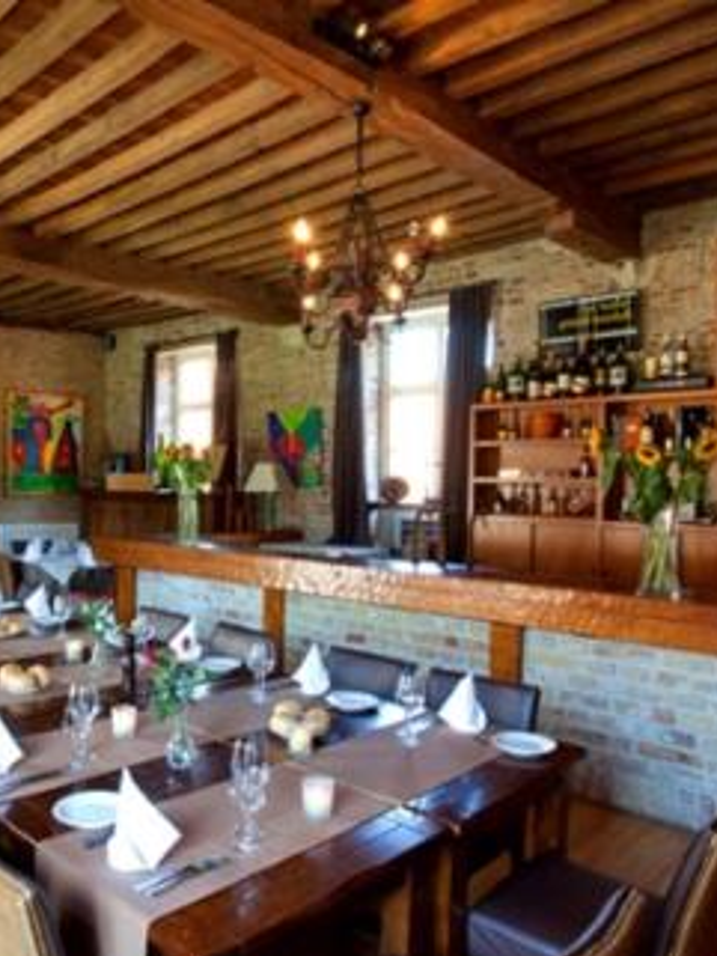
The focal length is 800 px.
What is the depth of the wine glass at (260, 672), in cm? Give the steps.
Opposite edges: (256, 640), (263, 702)
Real size ≈ 23.2 cm
Size in the image = √((263 - 256)² + (702 - 640)²) = 62 px
Depth = focal length · real size / size in the image = 800 · 23.2 / 62 = 299.4 cm
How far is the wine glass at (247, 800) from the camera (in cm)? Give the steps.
Opposite edges: (250, 734), (250, 852)
Real size ≈ 27.8 cm
Size in the image = 852 - 734 = 118 px
Depth = focal length · real size / size in the image = 800 · 27.8 / 118 = 188.5 cm
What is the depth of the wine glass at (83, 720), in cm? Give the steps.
Opposite edges: (83, 682), (83, 768)
Real size ≈ 25.2 cm
Size in the image = 768 - 682 = 86 px
Depth = focal length · real size / size in the image = 800 · 25.2 / 86 = 234.4 cm
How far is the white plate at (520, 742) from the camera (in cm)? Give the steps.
Opposite edges: (490, 742), (558, 748)
Real size ≈ 21.3 cm
Size in the image = √((558 - 490)² + (748 - 742)²) = 68 px
Depth = focal length · real size / size in the image = 800 · 21.3 / 68 = 250.6 cm
